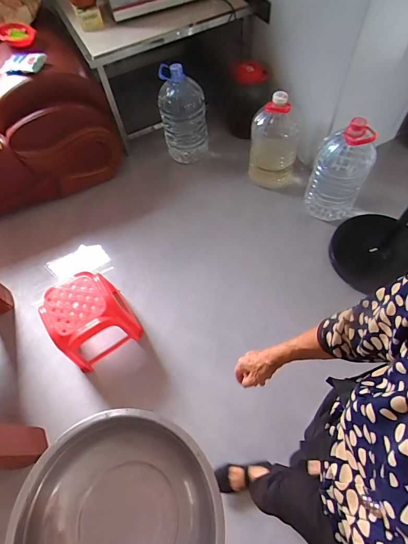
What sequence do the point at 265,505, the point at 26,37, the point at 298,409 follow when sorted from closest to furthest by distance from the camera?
the point at 265,505 → the point at 298,409 → the point at 26,37

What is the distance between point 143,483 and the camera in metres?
0.47

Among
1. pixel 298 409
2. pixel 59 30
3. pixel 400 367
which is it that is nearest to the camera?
pixel 400 367

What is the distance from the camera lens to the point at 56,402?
48.95 inches

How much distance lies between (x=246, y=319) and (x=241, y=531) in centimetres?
74.0

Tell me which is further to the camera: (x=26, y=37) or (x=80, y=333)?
(x=26, y=37)

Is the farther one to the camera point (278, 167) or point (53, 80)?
point (278, 167)

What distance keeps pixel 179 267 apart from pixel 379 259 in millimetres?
898

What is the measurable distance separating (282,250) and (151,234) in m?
0.64

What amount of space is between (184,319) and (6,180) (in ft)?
3.59

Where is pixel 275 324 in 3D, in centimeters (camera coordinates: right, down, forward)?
(30.8, 22.8, 139.0)

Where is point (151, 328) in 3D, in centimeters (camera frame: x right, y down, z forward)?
(-22.1, 23.8, 136.3)

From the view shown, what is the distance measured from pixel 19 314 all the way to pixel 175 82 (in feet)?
4.13

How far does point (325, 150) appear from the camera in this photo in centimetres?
136.1

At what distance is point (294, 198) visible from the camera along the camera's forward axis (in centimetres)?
167.9

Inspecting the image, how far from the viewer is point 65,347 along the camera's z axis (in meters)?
1.14

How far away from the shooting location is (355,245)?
1.47 m

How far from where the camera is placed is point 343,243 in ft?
4.93

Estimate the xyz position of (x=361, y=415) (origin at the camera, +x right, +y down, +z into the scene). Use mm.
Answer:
(150, 137, 309)

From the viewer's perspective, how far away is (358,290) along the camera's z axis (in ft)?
4.58

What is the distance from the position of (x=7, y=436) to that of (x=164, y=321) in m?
0.66

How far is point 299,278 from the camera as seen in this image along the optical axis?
1496mm

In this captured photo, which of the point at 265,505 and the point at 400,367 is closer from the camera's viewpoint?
the point at 400,367
